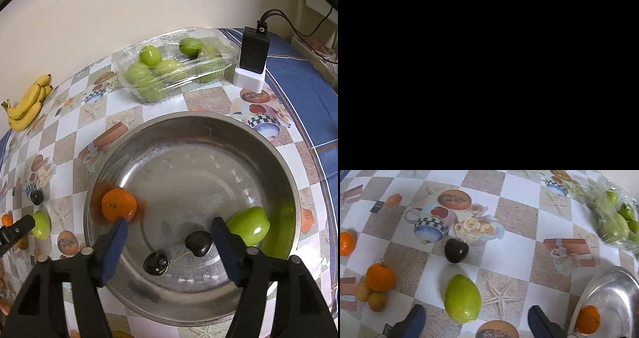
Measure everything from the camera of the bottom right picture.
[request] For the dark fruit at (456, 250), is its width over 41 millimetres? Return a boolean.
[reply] false
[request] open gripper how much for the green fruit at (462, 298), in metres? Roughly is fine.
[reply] ~0.04 metres
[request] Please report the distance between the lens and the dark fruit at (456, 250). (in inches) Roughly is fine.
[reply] ~7 inches
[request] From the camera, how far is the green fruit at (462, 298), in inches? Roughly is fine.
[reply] ~6 inches
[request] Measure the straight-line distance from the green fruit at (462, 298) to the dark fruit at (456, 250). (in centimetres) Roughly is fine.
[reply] ~6 centimetres
